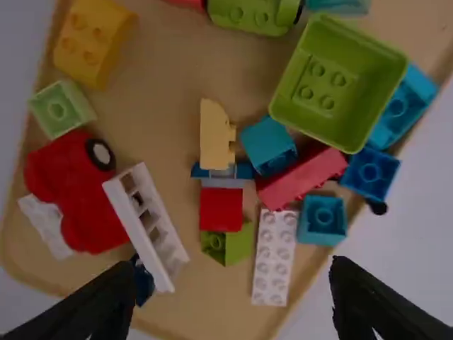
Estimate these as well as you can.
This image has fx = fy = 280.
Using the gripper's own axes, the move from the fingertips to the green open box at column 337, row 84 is 6.9 centimeters right, 4.5 centimeters up and 11.8 centimeters forward.
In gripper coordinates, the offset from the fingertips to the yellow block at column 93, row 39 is 9.7 centimeters left, 7.2 centimeters up and 14.0 centimeters forward.
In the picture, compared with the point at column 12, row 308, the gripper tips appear higher.
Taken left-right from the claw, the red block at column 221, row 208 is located 0.9 centimeters left.
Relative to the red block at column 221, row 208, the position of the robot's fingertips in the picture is lower.
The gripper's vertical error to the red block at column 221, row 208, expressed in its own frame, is 4.7 centimeters down.
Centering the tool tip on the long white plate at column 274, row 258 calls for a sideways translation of 3.6 centimeters right.
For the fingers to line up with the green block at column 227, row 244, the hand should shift 0.5 centimeters left.
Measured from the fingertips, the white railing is 13.5 centimeters away.
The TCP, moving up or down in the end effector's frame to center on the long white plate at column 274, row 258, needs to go 10.1 centimeters down.
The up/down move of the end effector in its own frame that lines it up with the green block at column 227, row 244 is 7.5 centimeters down.
